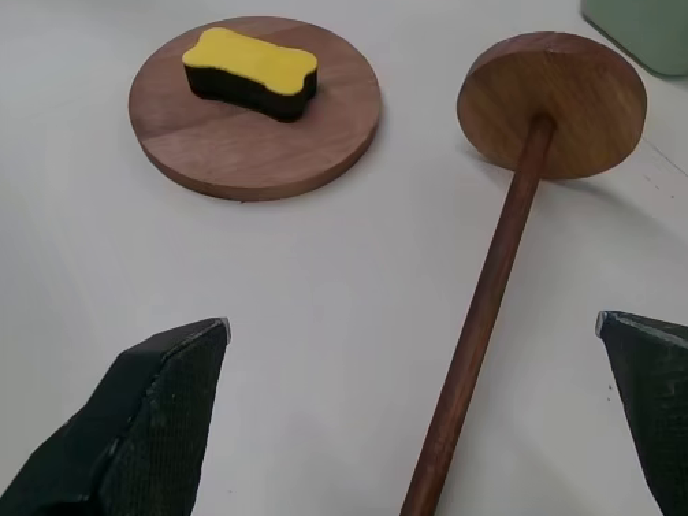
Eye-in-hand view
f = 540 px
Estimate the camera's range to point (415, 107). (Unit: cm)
approximately 33.7 cm
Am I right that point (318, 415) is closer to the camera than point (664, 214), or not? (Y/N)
Y
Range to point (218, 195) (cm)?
approximately 28.9 cm
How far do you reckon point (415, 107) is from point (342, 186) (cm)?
approximately 7.9 cm
